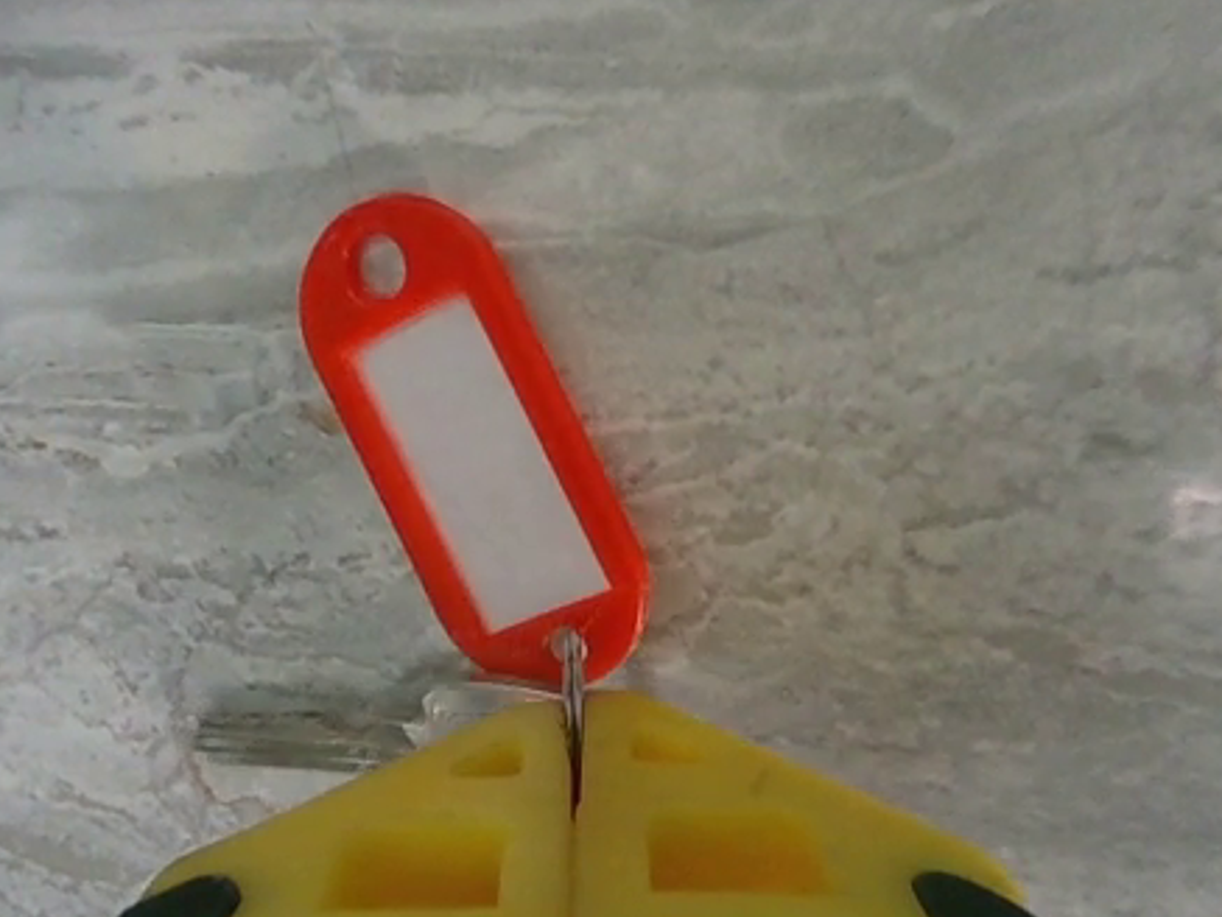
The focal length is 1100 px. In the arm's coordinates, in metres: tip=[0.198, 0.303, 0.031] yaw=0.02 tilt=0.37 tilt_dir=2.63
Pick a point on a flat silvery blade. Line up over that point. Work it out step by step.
Flat silvery blade: pixel (303, 731)
Where the gripper would land: (614, 683)
Gap right in the image: about -0.037 m
Gap up in the image: about -0.014 m
Image right, in the arm's axes = (cos(yaw), sin(yaw)) = (cos(0.02), sin(0.02)) = (1.000, 0.020)
Image up, in the arm's axes = (-sin(yaw), cos(yaw)) = (-0.020, 1.000)
Move = gap right * image right + gap up * image up = -0.037 * (1.000, 0.020) + (-0.014) * (-0.020, 1.000) = (-0.037, -0.015) m
Goal = tip + move = (0.198, 0.303) + (-0.037, -0.015) = (0.161, 0.288) m
Length of the move = sqrt((-0.037)^2 + (-0.015)^2) = 0.040 m
Lined up to begin with (within 0.02 m)? 0.040 >= 0.02, so no
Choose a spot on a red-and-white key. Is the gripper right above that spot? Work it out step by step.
Red-and-white key: pixel (476, 445)
Where the gripper would land: (614, 683)
Gap right in the image: about -0.013 m
Gap up in the image: about 0.023 m
Image right, in the arm's axes = (cos(yaw), sin(yaw)) = (cos(0.02), sin(0.02)) = (1.000, 0.020)
Image up, in the arm's axes = (-sin(yaw), cos(yaw)) = (-0.020, 1.000)
Move = gap right * image right + gap up * image up = -0.013 * (1.000, 0.020) + 0.023 * (-0.020, 1.000) = (-0.013, 0.023) m
Goal = tip + move = (0.198, 0.303) + (-0.013, 0.023) = (0.185, 0.326) m
Length of the move = sqrt((-0.013)^2 + 0.023^2) = 0.026 m
Lined up (within 0.02 m)? 0.026 >= 0.02, so no
